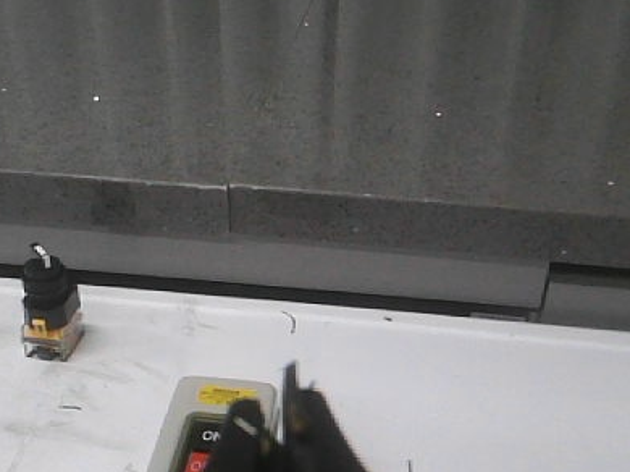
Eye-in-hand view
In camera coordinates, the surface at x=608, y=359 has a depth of 551mm.
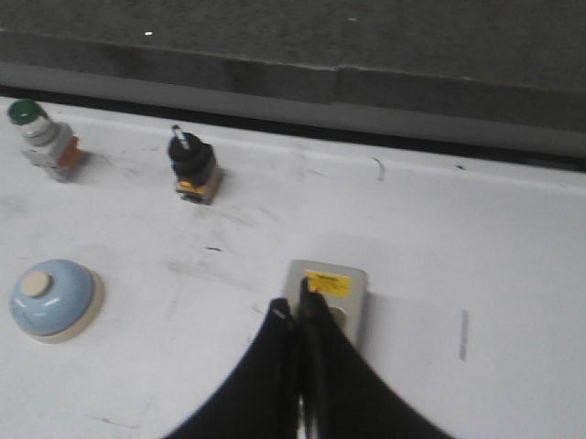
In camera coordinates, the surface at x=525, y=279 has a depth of 351mm.
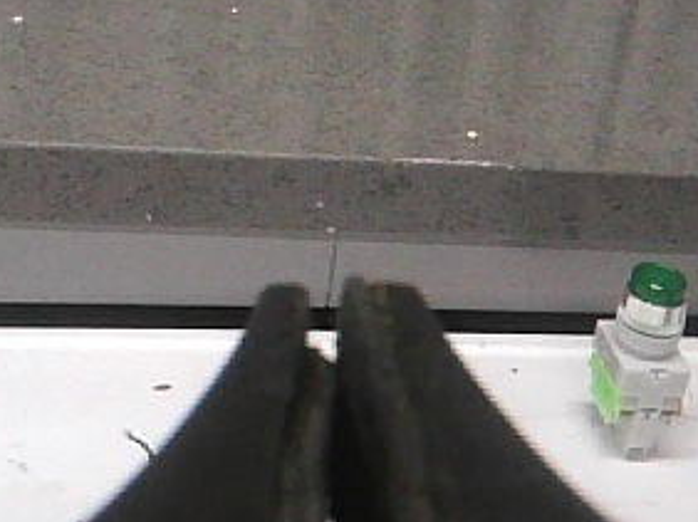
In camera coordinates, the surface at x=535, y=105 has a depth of 629mm.
